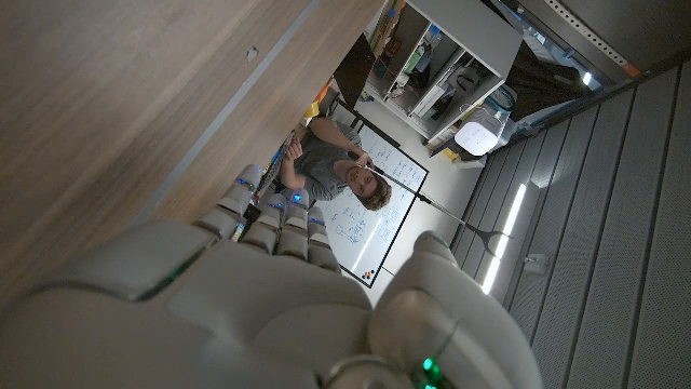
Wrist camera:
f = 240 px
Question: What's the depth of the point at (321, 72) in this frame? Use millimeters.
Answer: Maybe 512 millimeters.

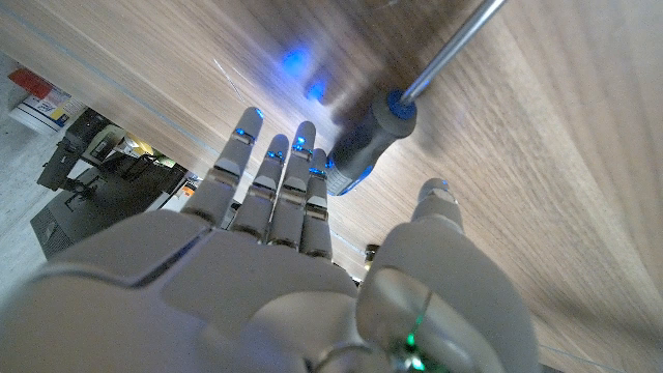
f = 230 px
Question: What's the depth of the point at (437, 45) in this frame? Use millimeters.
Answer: Maybe 90 millimeters.

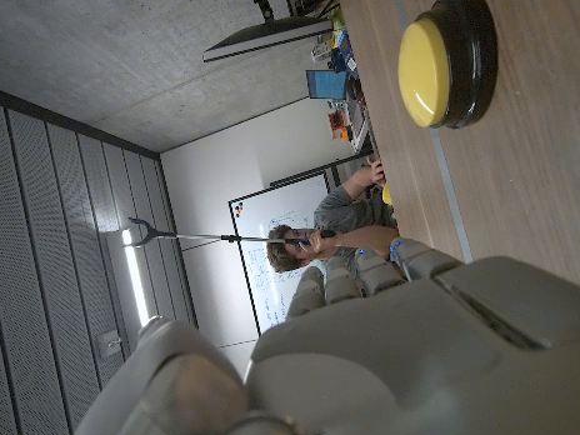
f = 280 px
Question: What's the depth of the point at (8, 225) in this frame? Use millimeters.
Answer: Maybe 1502 millimeters.

